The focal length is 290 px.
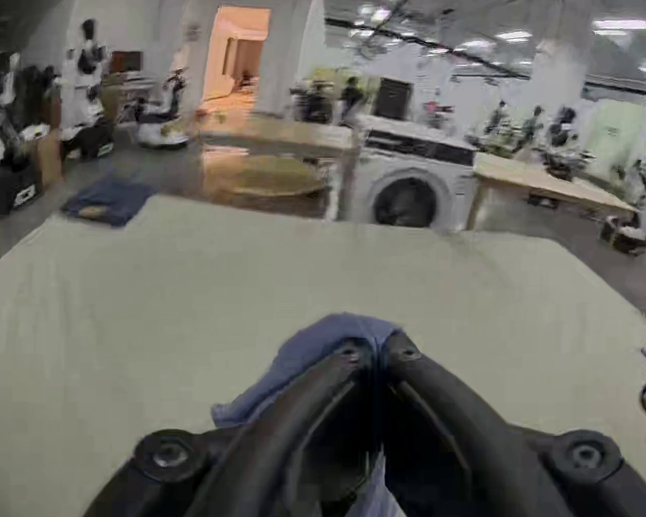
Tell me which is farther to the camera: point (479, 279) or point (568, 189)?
point (568, 189)

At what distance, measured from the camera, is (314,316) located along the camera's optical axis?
23.36 inches

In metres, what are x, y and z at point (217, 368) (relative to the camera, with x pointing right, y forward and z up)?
(-0.177, 0.457, -0.185)

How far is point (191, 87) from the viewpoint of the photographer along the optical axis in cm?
507.8

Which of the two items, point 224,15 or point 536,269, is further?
point 224,15

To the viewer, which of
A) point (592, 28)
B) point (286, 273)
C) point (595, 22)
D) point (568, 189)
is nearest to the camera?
point (286, 273)

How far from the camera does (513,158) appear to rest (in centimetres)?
447.7

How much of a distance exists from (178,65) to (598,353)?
6.552 meters

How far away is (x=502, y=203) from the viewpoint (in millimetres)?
3390

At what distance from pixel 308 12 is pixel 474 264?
6.043 m

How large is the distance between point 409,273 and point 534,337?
366 mm

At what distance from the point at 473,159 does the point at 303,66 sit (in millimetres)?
5782

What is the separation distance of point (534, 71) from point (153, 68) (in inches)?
319.07

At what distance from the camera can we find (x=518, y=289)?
720mm

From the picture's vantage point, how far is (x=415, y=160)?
4.034ft

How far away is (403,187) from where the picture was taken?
133.9 cm

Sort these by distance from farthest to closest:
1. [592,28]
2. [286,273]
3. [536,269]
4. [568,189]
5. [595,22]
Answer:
1. [592,28]
2. [595,22]
3. [568,189]
4. [536,269]
5. [286,273]

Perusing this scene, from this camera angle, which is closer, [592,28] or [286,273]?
[286,273]

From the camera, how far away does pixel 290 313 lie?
594 millimetres

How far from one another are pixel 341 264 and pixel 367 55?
8040 mm

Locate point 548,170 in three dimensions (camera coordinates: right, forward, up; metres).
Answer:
(1.735, 1.721, 0.624)

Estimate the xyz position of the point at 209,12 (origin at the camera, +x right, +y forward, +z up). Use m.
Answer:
(-2.600, 4.237, 4.743)

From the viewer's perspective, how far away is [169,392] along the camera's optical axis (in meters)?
0.396
